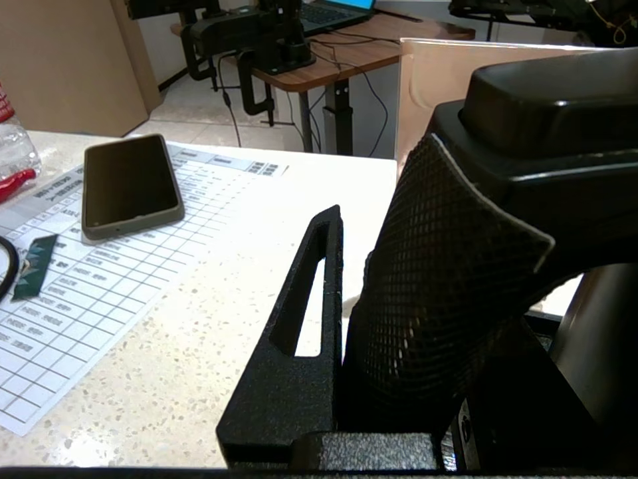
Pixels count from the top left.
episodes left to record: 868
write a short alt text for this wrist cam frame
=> A black gripper hangs over a pale speckled table with paper and other items on it, with a wooden desk behind.
As seen in the photo, which lies farther from the camera: the spot at [92, 78] or the spot at [235, 167]?
=> The spot at [92, 78].
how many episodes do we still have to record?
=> There are 868 episodes left to record.
How far from the camera would you say the phone located at [129, 183] is? I need it in inches.
=> 15.9 inches.
Out of the point located at [89, 285] and the spot at [365, 58], which is closer in?
=> The point located at [89, 285].
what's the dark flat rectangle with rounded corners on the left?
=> A phone, lying face up
At what distance from the camera does the spot at [135, 54] appear? I need it in inches.
=> 93.3 inches.
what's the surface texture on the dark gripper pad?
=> It has a fine raised grid, like a mesh or waffle pattern.
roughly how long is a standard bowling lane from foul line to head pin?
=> It's 60 feet, or about 18.3 metres.
